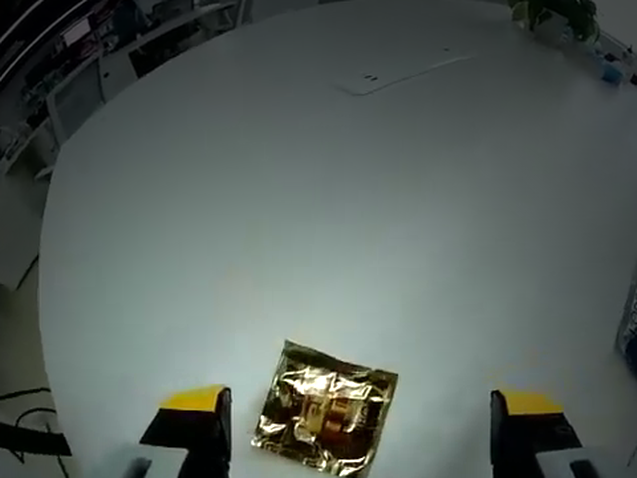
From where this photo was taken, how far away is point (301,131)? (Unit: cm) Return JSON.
{"result_cm": 25.7}

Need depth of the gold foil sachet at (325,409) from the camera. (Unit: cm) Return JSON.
{"result_cm": 13.0}

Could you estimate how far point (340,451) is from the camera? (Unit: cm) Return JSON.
{"result_cm": 11.6}

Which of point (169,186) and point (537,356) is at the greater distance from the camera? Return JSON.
{"result": "point (169,186)"}

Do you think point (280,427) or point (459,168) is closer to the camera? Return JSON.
{"result": "point (280,427)"}

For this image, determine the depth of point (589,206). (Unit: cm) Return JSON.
{"result_cm": 17.2}

